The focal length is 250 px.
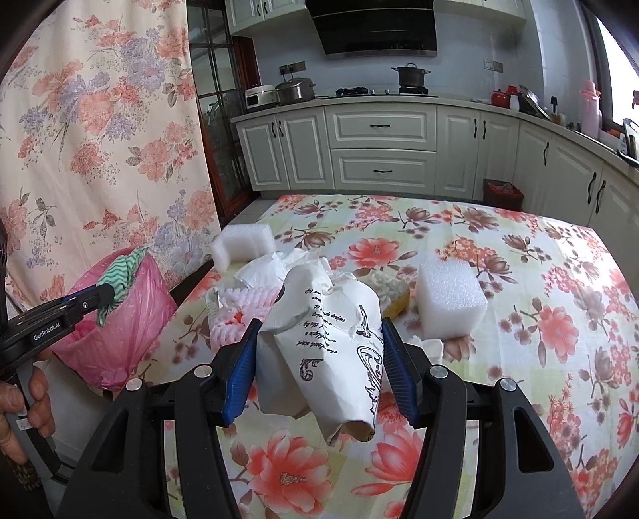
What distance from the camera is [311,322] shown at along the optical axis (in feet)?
0.29

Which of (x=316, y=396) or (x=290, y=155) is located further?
(x=290, y=155)

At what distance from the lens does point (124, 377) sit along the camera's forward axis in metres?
0.24

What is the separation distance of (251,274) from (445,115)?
5.110ft

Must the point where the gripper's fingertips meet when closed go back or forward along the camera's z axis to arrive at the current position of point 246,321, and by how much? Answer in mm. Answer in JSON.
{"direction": "forward", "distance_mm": 51}

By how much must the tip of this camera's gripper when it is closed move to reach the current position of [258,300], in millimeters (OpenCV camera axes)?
(-53, -7, 70)

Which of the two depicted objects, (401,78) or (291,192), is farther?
(291,192)

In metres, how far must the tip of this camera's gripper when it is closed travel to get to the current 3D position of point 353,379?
0.06

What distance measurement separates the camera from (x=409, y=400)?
68mm

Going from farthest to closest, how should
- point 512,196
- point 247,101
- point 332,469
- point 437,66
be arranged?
point 247,101, point 437,66, point 512,196, point 332,469

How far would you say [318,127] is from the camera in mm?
1526

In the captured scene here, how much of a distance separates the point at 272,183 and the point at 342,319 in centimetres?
203.0

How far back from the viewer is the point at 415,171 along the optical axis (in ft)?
4.90

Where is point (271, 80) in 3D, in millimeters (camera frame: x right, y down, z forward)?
(-467, -1731, 1819)

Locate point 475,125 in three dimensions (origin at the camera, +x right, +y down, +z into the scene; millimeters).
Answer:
(965, -864, 1135)

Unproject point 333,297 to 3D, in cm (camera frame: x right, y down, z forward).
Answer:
(0.5, 1.3, 9.8)

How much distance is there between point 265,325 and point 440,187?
1.72 meters

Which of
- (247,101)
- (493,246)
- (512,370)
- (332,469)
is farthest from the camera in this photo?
(247,101)

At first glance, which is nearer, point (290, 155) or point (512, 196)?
point (512, 196)

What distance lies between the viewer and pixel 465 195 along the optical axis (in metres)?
1.45

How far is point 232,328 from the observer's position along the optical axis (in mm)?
179

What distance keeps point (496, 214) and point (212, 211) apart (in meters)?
0.78

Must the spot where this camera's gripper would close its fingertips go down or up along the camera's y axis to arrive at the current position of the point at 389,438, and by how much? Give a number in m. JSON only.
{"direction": "down", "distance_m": 0.111}

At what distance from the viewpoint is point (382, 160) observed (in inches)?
60.42

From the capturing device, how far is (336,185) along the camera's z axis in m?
1.78

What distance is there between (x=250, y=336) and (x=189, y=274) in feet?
2.21

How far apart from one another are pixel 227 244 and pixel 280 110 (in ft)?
5.18
